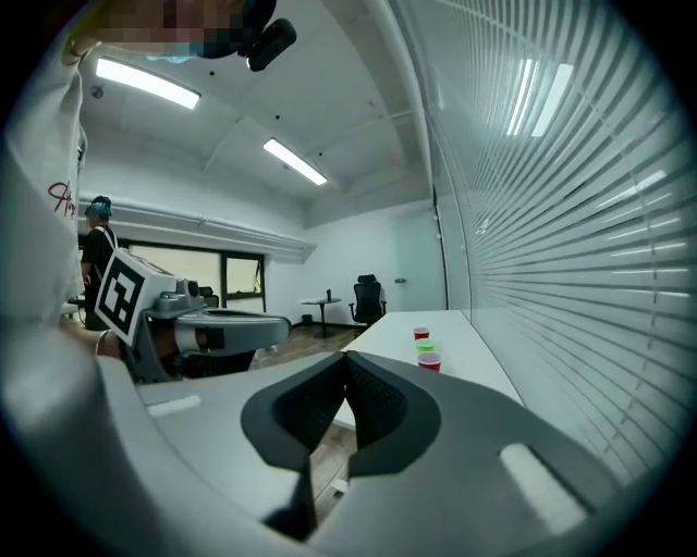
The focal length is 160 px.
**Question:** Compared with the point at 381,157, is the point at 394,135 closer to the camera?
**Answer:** Yes

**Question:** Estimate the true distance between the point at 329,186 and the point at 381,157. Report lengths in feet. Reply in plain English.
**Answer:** Estimated: 5.0 feet.

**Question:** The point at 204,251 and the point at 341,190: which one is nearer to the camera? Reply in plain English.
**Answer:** Pretty sure it's the point at 204,251.

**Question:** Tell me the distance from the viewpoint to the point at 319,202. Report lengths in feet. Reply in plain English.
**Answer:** That's 14.1 feet.

